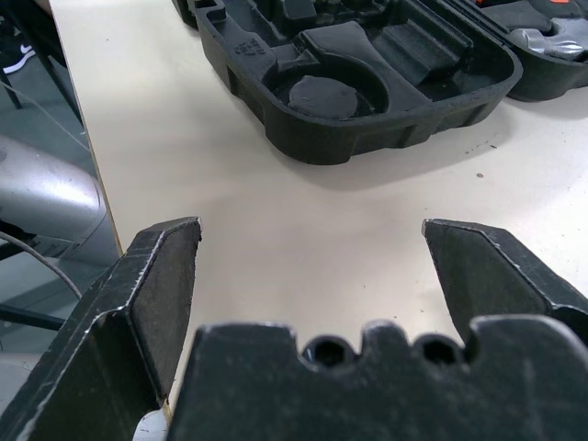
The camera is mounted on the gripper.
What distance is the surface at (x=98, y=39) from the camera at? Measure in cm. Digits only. 21.2
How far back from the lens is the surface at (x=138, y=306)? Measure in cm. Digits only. 6.1
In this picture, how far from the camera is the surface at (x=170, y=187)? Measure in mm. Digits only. 149
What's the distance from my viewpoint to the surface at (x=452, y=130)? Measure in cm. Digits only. 18.3
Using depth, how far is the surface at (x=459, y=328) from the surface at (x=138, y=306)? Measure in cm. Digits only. 7.0
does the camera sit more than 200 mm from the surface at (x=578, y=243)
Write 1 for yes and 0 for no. 0
